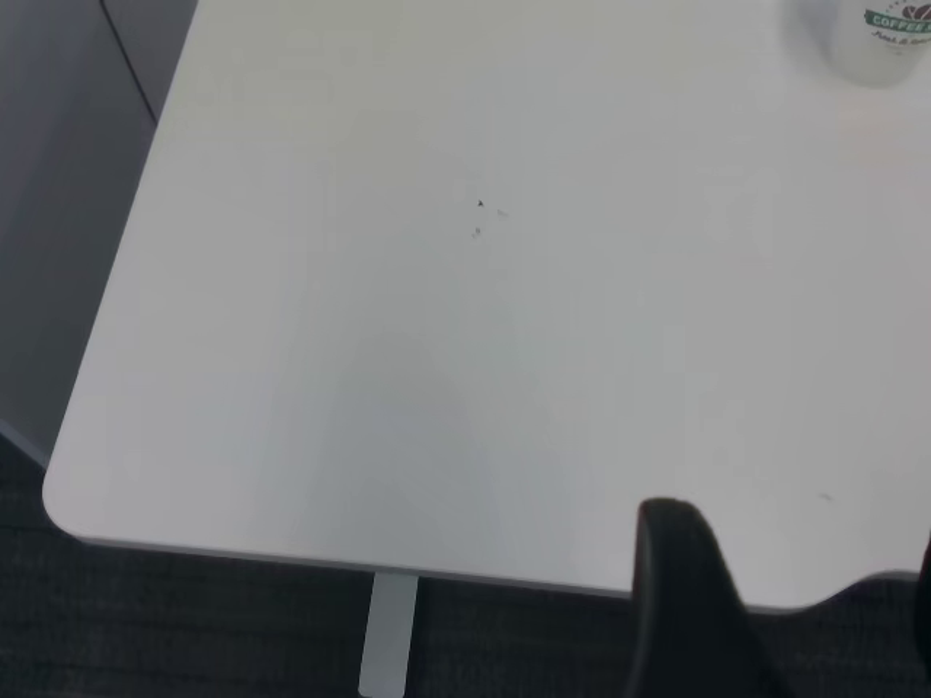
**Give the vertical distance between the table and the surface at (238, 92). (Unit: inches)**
about 0.0 inches

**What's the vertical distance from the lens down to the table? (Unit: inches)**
about 18.5 inches

